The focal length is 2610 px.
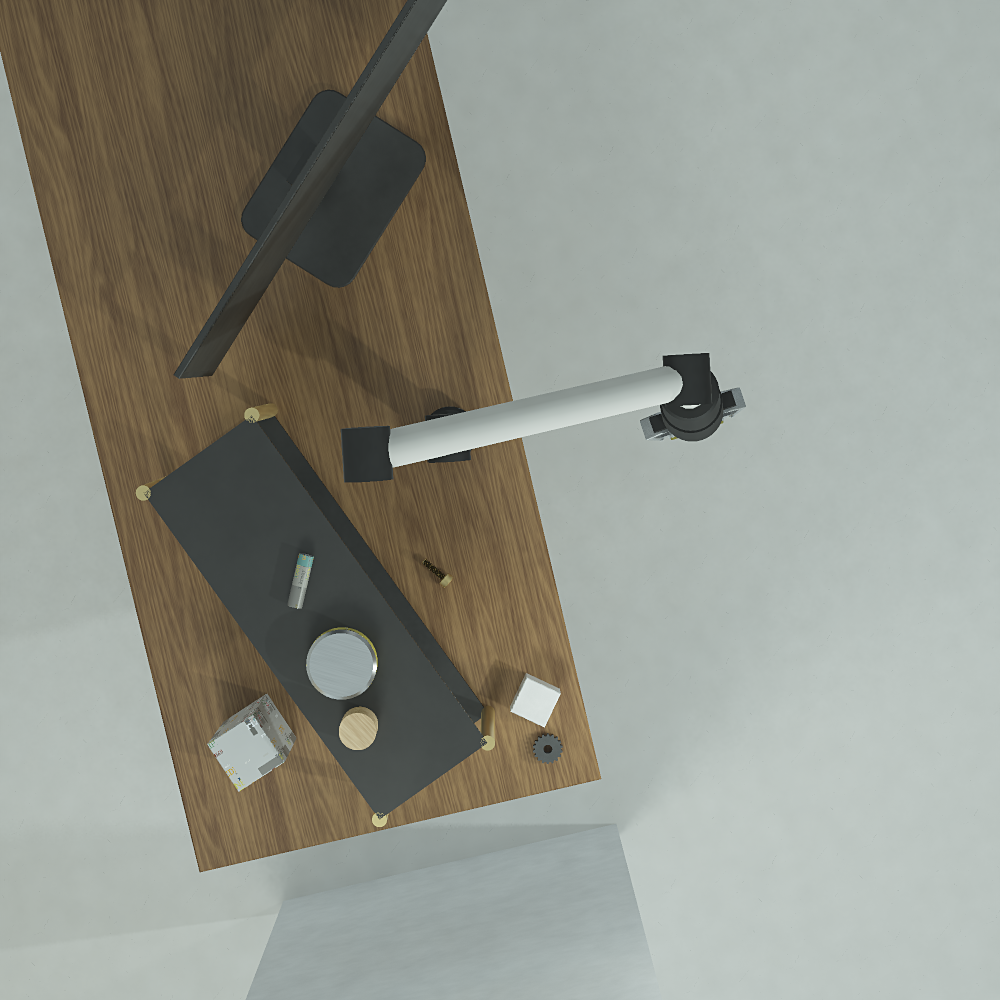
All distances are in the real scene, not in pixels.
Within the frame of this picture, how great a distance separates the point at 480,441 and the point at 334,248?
0.609m

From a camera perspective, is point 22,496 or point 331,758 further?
point 22,496

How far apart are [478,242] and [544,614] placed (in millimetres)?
1013

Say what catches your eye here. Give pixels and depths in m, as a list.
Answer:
- cylinder (358,728): 3.131 m
- can (341,663): 3.148 m

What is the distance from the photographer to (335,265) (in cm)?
341.6

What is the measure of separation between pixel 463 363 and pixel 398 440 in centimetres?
59.0

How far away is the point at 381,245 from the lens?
3425mm

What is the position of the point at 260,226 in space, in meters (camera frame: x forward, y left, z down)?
(3.413, 0.313, -0.357)

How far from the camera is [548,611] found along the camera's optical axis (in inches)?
135.93

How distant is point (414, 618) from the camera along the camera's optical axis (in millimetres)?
3443

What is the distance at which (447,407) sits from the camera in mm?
3405

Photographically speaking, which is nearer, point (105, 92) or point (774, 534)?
point (105, 92)

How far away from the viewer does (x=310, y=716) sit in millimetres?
3187

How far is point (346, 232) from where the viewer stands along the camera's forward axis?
11.200ft

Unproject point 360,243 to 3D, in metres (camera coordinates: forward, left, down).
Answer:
(3.415, 0.182, -0.335)

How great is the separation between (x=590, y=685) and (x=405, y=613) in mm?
937

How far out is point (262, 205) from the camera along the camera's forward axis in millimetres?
3412

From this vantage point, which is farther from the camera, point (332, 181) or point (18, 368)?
point (18, 368)
